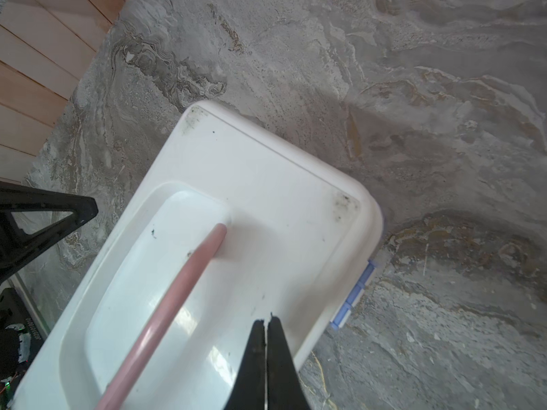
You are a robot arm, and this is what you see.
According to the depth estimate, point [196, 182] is 14 centimetres from the camera.
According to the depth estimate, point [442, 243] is 21 centimetres from the camera.
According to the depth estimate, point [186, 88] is 33 centimetres from the camera.
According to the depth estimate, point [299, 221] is 12 centimetres from the camera.
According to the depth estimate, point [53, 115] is 48 centimetres from the camera.
